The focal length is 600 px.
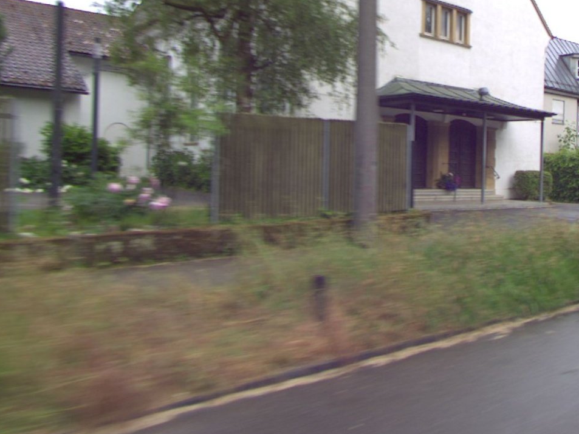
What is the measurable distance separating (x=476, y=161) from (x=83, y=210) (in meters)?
15.4

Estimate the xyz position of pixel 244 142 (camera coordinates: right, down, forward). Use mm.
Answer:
(-670, -1108, 9387)

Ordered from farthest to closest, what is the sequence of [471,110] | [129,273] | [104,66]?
1. [471,110]
2. [104,66]
3. [129,273]

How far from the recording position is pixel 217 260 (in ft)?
28.0

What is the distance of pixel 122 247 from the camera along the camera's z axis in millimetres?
8194

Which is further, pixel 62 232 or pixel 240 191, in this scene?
pixel 240 191

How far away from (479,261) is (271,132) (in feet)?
13.4

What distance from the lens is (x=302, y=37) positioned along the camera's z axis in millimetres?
12192

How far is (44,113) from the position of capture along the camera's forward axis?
2076 centimetres

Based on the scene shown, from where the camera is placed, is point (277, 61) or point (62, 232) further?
point (277, 61)

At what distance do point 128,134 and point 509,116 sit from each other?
15496 millimetres

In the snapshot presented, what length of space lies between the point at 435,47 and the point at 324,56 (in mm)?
9091

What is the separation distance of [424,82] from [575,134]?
17504 millimetres

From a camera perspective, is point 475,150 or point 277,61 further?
point 475,150

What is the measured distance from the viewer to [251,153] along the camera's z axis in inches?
372

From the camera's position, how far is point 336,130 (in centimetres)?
1029

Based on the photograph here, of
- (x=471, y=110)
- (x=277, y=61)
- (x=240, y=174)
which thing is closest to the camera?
(x=240, y=174)

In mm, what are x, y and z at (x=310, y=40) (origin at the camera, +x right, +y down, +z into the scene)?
(399, -3194, 11233)

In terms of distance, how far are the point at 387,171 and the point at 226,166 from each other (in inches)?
128

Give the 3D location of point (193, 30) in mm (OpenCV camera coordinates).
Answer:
(-2011, -3813, 12988)

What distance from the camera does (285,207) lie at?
9.87 metres

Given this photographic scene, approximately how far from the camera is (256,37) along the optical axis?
36.5 ft

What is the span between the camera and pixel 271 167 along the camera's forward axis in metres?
9.69
